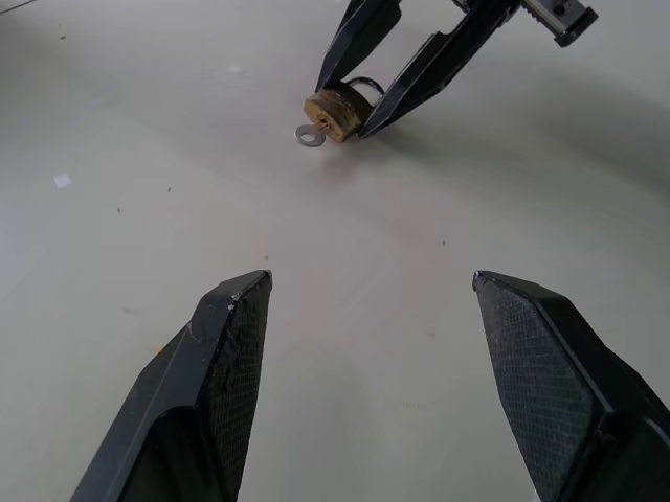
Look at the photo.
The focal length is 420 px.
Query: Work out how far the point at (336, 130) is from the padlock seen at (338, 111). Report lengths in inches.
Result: 0.3 in
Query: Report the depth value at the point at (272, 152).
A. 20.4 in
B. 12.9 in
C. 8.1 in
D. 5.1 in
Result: C. 8.1 in
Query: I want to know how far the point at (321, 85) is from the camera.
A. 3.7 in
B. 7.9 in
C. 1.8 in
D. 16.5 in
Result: B. 7.9 in
